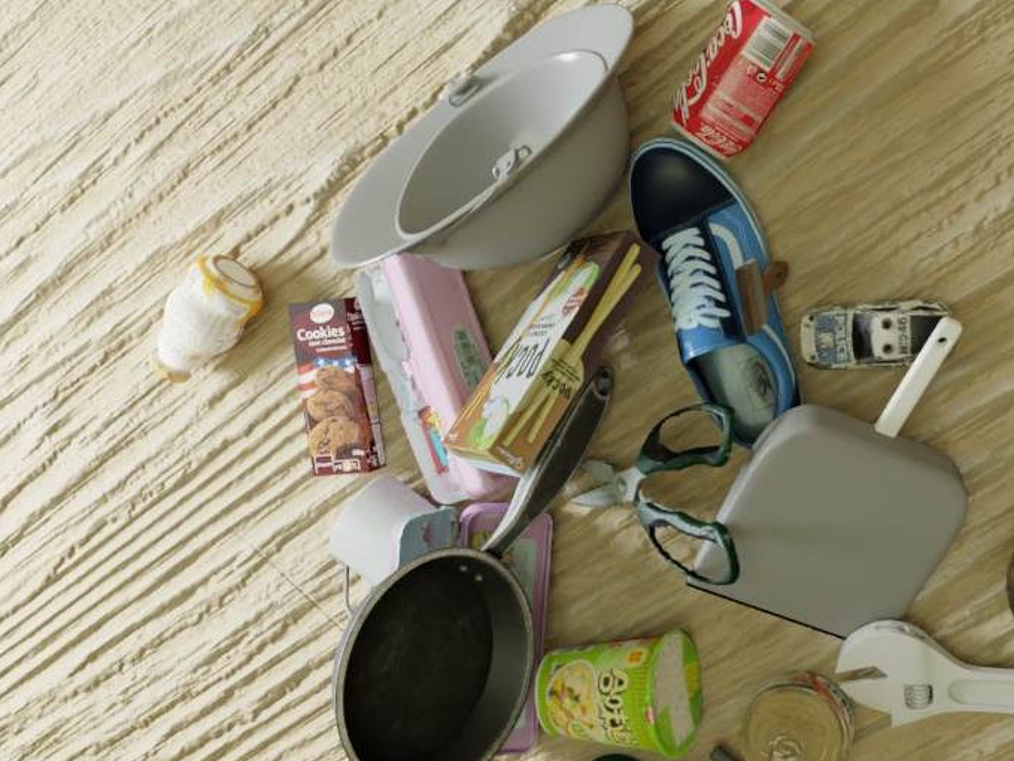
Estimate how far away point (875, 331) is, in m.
0.966
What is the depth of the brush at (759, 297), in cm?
94.8
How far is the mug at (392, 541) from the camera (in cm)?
109.8
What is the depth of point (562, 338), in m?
0.969
